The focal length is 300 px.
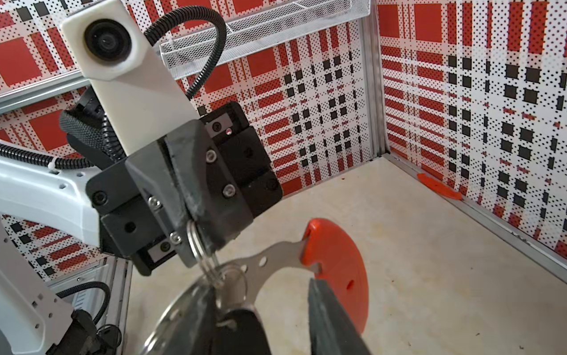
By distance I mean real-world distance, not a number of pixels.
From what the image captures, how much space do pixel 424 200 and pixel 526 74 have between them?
304 millimetres

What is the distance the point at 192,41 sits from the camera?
0.59 m

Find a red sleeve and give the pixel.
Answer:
[337,268]

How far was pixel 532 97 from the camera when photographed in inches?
19.55

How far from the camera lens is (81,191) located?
256mm

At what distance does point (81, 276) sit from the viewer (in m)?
0.75

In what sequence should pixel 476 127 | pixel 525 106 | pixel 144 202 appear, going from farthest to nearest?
pixel 476 127 > pixel 525 106 > pixel 144 202

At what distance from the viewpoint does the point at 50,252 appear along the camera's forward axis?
726 mm

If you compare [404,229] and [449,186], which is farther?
[449,186]

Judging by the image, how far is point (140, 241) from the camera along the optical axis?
17.9 cm

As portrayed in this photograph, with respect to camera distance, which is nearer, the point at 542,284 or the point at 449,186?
the point at 542,284

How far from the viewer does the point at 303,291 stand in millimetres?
591

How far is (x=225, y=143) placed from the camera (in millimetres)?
193

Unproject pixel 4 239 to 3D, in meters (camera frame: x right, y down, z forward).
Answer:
(-0.342, 0.070, 0.350)

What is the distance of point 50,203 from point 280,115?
1.907 feet

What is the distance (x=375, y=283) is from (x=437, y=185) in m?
0.31

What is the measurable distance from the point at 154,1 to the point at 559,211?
82.6cm

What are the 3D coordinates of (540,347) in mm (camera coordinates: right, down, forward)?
(341, 207, 459)
